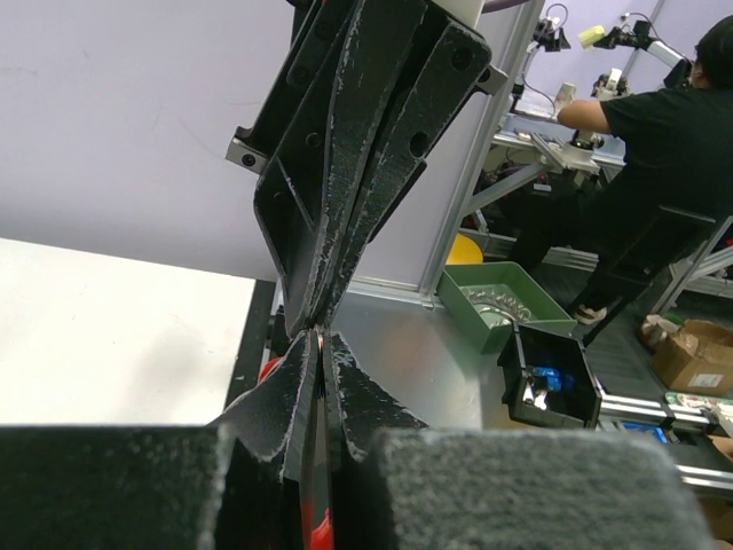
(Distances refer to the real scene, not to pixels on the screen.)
Q: Tell me the distance between the point at <227, 283> and the point at <330, 377>.
A: Roughly 0.827 m in a straight line.
Q: How far off is the point at <68, 392> from whoever took this picture?
A: Depth: 0.622 m.
Q: i need the depth for the point at <675, 104>
A: Depth: 1.617 m.
Q: Is the point at <534, 135> in front of the point at <234, 68>, as seen from the camera? Write 1 for yes and 0 for no.
A: 0
Q: whats closer to the camera the point at <227, 283> or the point at <725, 331>
A: That would be the point at <227, 283>.
